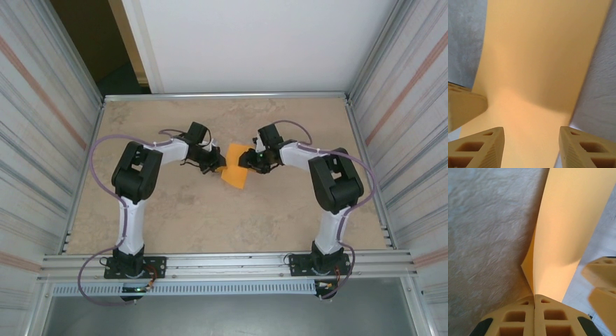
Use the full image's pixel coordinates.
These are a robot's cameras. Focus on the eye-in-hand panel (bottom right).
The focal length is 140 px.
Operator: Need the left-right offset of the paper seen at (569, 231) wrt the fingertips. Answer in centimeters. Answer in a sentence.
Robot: The off-center distance of the paper seen at (569, 231) from the gripper centerline is 2.9 centimeters right.
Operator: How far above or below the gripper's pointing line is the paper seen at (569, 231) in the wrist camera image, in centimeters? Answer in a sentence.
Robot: Seen from the wrist camera, the paper seen at (569, 231) sits off the gripper axis vertically, at 3.7 centimeters up.
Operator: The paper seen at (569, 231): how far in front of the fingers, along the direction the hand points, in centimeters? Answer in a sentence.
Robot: Counting only the direction the gripper points, the paper seen at (569, 231) is ahead of the jaw tips by 4.0 centimeters.
